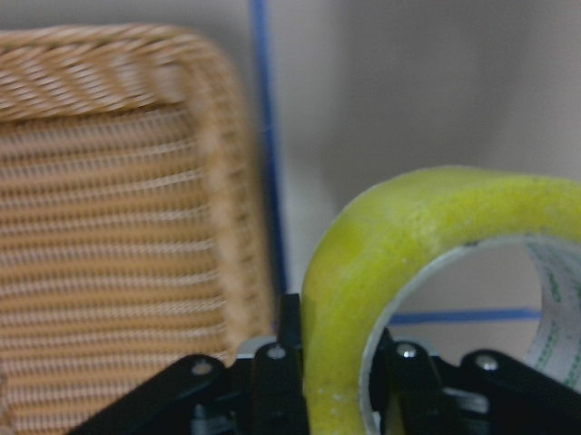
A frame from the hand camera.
Roughly how far is the point at [478, 405] from the point at [181, 319] in the actual scene (cm)? Number only.
24.9
Is the point at [478, 405] further away from the camera than the point at [122, 352]?
No
Identify whichever of the point at [95, 277] and the point at [451, 237] lies farther from the camera.
point at [95, 277]
I need to know if the point at [538, 383] is closer than 20 cm to the camera.
Yes
Depth estimate for the point at [181, 319], please. Report lengths in cm. Number only.
31.1
How far apart are the point at [122, 352] and the point at [148, 131] in real space, point to point (cm)? Number only.
16.4
